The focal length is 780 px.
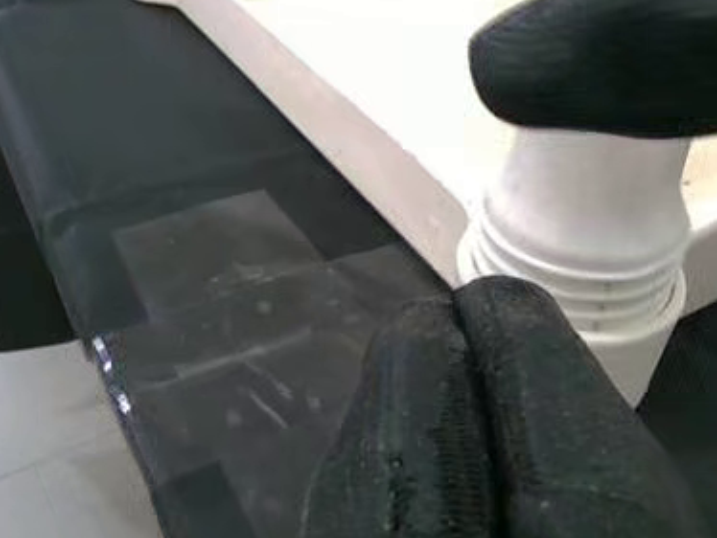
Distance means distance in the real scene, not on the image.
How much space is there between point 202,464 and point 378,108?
0.422 ft

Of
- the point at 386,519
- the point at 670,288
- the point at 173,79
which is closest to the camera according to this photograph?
the point at 386,519

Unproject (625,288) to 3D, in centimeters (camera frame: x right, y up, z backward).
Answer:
(5.6, -0.4, -15.9)

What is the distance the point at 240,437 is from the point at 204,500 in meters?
0.020

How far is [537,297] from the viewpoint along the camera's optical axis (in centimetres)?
9.1

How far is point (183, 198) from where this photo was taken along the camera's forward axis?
0.949 feet

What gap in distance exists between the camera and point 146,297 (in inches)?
9.84

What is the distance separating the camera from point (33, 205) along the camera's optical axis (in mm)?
282

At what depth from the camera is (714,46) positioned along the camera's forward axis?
0.088m

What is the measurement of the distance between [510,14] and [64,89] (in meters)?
0.278

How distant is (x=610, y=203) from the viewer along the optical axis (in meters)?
0.149

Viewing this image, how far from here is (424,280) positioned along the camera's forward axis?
260 mm

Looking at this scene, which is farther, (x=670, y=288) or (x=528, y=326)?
(x=670, y=288)

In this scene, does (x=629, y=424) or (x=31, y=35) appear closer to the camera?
(x=629, y=424)

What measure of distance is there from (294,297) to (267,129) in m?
0.101

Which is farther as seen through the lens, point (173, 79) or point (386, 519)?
point (173, 79)

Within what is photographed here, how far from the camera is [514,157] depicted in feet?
0.531

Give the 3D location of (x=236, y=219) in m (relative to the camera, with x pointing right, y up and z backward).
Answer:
(-0.043, 0.018, -0.282)

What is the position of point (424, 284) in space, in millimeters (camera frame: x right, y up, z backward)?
(22, -5, -259)

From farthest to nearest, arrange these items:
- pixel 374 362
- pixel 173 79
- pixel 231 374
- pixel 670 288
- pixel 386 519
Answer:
pixel 173 79, pixel 231 374, pixel 670 288, pixel 374 362, pixel 386 519

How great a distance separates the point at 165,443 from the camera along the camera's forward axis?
20.9 cm

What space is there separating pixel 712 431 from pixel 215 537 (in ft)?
0.442

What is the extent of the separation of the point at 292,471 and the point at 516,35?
0.448 feet
